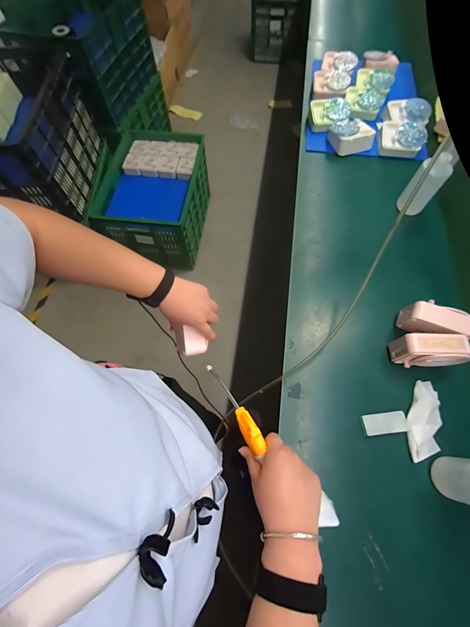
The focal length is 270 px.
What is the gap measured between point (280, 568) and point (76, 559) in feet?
0.687

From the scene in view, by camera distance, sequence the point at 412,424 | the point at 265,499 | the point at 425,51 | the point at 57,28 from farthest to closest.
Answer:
the point at 425,51 → the point at 57,28 → the point at 412,424 → the point at 265,499

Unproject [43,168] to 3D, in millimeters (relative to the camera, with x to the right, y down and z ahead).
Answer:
(-709, -538, 990)

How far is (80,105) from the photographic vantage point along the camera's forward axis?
122.3 cm

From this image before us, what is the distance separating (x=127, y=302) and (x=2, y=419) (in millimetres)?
1692

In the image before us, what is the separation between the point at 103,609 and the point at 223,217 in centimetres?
182.0

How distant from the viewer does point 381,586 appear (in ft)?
1.545

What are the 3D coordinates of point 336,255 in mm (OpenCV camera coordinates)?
(289, -165, 758)

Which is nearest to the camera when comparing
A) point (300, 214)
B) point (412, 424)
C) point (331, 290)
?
point (412, 424)

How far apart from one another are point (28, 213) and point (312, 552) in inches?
20.38

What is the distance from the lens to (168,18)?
1.817m

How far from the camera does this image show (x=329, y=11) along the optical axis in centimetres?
146.4

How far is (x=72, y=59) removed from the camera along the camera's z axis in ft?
3.828

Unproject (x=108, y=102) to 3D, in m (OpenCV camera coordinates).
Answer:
(-0.637, -1.059, 1.342)

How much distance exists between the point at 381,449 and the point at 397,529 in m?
0.139

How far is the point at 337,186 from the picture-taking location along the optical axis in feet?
2.790

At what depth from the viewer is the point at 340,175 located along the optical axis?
865 mm

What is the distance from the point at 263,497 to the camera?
32.3 centimetres

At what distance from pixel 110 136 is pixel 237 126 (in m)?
0.972

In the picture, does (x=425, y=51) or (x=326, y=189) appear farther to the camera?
(x=425, y=51)

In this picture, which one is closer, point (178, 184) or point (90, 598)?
point (90, 598)

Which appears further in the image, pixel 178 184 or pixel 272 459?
pixel 178 184

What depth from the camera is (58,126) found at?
3.480 ft
